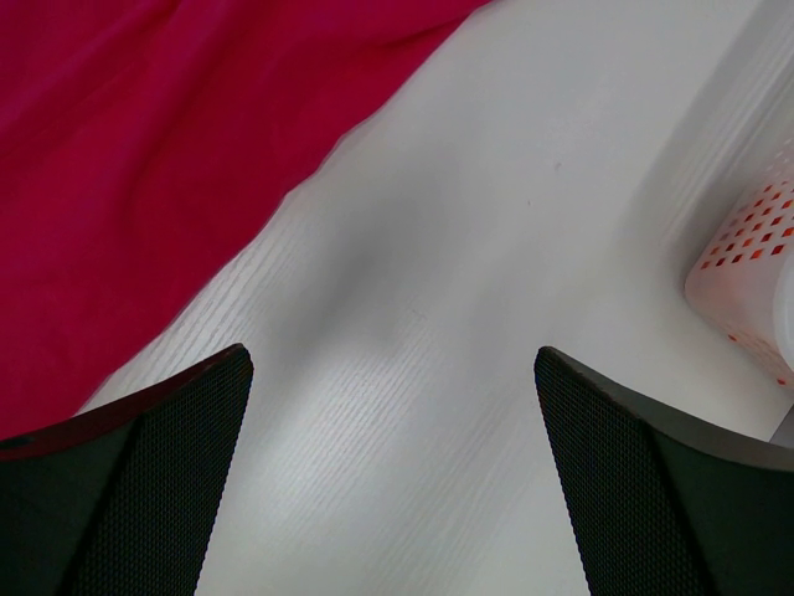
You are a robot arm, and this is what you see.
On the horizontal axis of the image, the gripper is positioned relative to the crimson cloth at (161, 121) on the right.
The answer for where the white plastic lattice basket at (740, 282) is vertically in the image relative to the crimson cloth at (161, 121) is down.
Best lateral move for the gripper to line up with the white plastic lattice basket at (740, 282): right.
